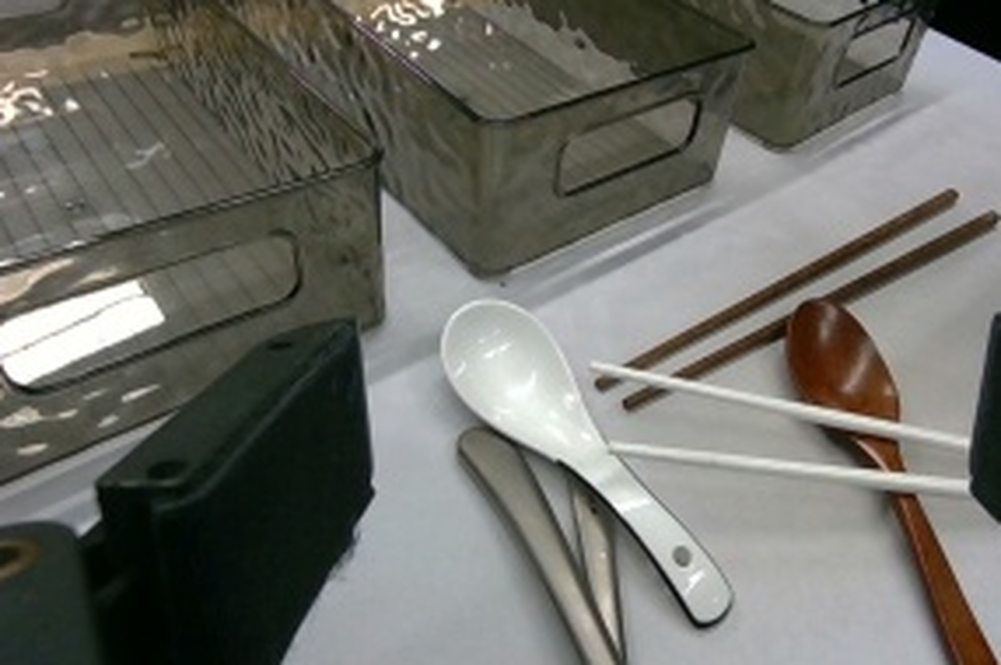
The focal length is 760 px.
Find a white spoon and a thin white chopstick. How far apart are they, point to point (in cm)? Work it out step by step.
White spoon: at (505, 365), depth ≈ 27.3 cm
Thin white chopstick: at (904, 484), depth ≈ 25.6 cm
Gap in the image plane ≈ 14.2 cm
Depth gap = 27.3 − 25.6 = 1.7 cm
Straight-line distance = √(gap in the image plane² + depth gap²) = √(14.2² + 1.7²) = 14.3 cm
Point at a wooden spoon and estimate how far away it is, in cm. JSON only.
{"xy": [838, 365], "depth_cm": 28.9}
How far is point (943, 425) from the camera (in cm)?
29.8
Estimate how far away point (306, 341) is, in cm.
8.6
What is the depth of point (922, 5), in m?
0.459
